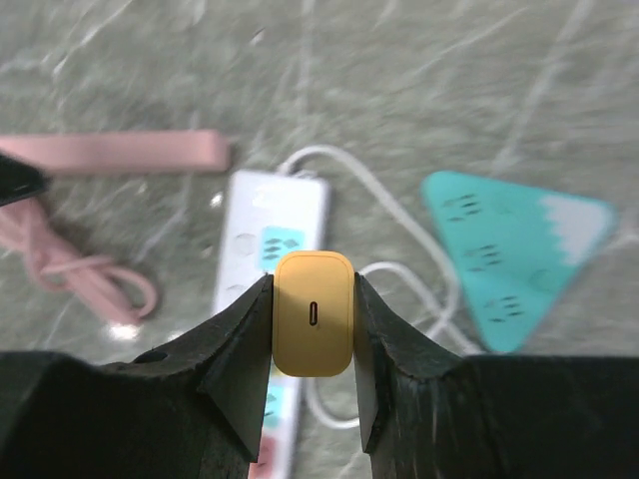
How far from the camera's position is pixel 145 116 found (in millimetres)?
357

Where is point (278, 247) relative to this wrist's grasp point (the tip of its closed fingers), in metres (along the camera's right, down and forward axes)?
(-0.034, -0.010, 0.166)

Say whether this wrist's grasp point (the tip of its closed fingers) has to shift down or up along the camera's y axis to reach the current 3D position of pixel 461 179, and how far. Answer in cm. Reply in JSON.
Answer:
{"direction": "up", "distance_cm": 6.4}

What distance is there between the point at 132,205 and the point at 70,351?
0.483 ft

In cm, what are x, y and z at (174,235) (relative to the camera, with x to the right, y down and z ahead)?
(-13.7, -0.2, 35.3)

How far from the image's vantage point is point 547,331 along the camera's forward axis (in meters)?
0.329

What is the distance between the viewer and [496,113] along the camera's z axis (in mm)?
335

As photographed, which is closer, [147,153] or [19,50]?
[147,153]

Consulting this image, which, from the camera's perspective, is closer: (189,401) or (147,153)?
(189,401)

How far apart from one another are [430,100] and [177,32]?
0.238 m

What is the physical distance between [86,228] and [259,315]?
319mm

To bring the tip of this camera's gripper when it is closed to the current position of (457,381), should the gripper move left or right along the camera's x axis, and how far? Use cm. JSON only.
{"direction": "right", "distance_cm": 1.9}

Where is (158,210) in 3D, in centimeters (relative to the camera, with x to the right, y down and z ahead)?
(-15.2, -2.5, 35.4)

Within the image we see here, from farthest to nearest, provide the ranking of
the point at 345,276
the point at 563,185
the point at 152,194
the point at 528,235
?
the point at 152,194
the point at 563,185
the point at 528,235
the point at 345,276

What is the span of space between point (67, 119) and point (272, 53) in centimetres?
20.1

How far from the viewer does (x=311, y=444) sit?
341 mm

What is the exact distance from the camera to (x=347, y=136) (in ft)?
1.127

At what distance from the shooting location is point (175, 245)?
0.353 meters

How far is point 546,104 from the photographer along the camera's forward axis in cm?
33.2

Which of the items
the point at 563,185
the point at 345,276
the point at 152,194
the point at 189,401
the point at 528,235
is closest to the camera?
the point at 189,401

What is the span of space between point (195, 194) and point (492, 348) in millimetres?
281

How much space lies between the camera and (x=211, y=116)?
35.2 centimetres

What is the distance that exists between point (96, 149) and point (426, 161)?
273 mm

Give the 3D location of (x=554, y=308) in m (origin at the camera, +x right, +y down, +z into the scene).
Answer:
(0.192, 0.060, 0.329)

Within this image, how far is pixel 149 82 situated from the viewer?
0.357m

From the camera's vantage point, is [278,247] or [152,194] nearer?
[278,247]

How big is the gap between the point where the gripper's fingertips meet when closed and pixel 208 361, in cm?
7.8
